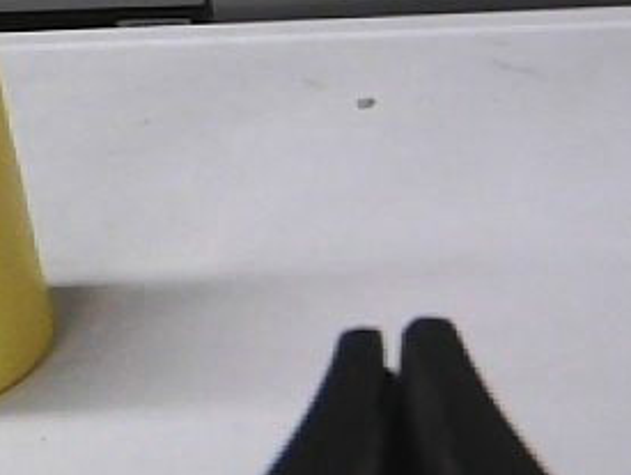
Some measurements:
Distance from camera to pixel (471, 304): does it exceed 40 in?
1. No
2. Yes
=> 1.
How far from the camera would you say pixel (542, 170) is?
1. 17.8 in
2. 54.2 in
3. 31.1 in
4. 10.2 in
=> 1.
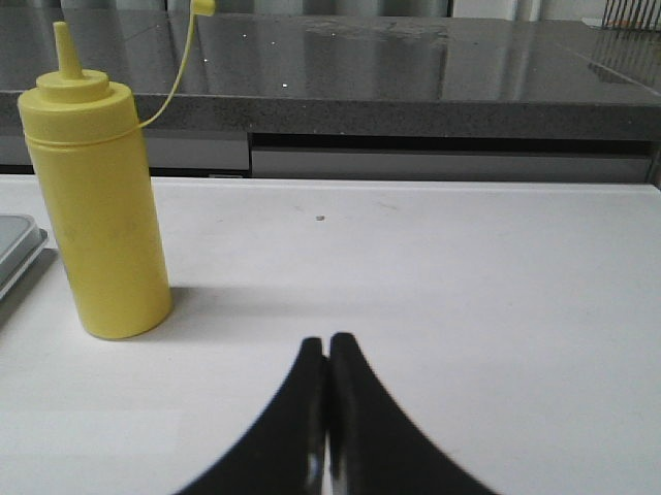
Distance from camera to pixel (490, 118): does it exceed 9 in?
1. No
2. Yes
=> 2.
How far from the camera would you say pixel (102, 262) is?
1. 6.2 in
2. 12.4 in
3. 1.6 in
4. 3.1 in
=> 2.
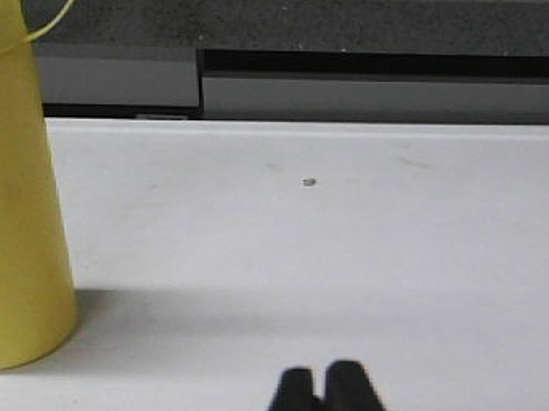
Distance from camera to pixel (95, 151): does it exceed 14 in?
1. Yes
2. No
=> 1.
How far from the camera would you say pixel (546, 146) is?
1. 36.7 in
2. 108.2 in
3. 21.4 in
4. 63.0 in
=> 3.
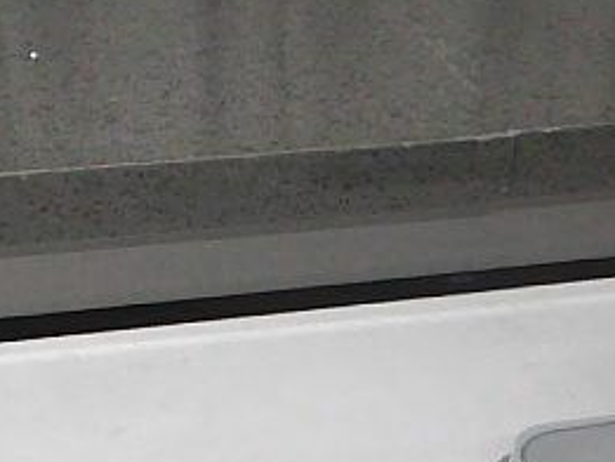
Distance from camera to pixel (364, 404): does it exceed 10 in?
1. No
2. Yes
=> 2.
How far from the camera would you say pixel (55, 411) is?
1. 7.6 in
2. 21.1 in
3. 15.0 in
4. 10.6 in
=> 2.
